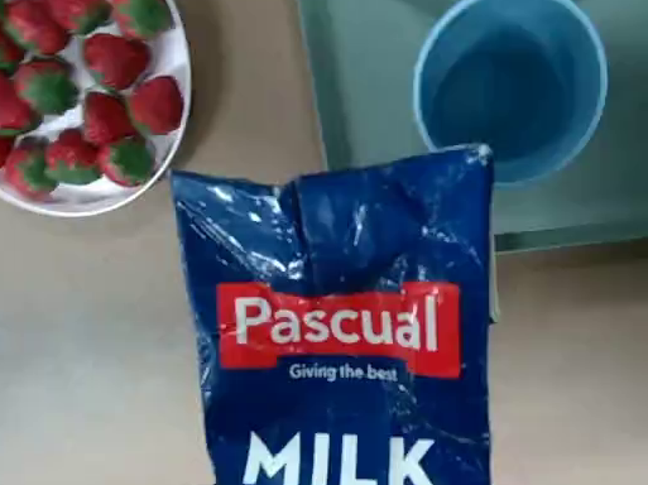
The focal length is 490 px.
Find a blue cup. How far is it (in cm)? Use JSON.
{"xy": [510, 95], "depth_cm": 29.0}
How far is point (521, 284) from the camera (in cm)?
34.0
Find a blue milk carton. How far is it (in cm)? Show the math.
Pixel: (351, 393)
Edge pixels: (200, 389), (486, 364)
Size in the image = √((486 − 200)² + (389 − 364)²) = 287 px
Real size ≈ 6.1 cm
Depth = focal length × real size ÷ size in the image = 490 × 6.1 ÷ 287 = 10.4 cm
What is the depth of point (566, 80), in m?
0.24
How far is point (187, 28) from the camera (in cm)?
30.3
